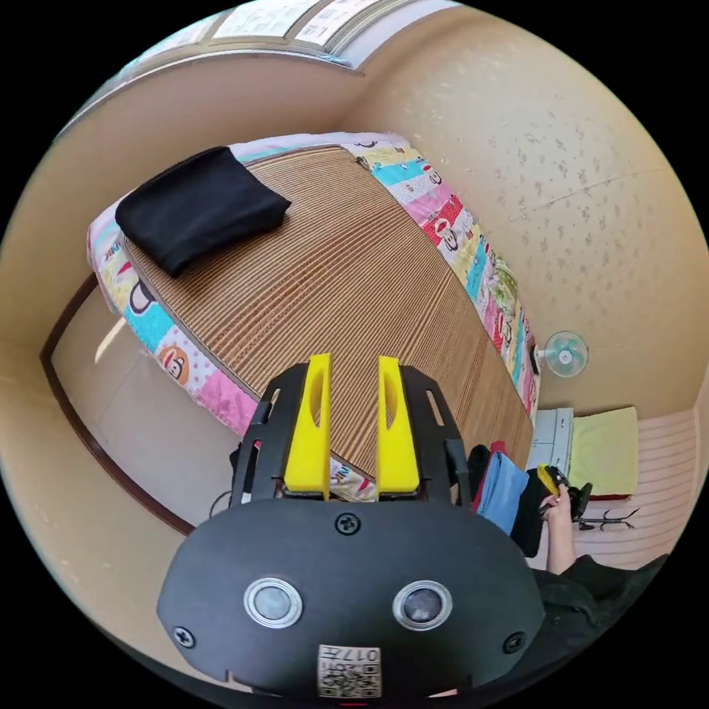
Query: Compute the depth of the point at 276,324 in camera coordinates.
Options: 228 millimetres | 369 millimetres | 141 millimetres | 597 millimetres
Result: 369 millimetres
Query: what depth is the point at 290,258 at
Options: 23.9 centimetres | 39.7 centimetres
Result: 39.7 centimetres
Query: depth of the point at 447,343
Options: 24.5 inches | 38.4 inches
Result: 24.5 inches
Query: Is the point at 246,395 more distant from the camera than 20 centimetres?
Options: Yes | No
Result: Yes
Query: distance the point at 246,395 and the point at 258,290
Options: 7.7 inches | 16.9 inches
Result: 7.7 inches
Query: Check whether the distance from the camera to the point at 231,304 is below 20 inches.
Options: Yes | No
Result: Yes
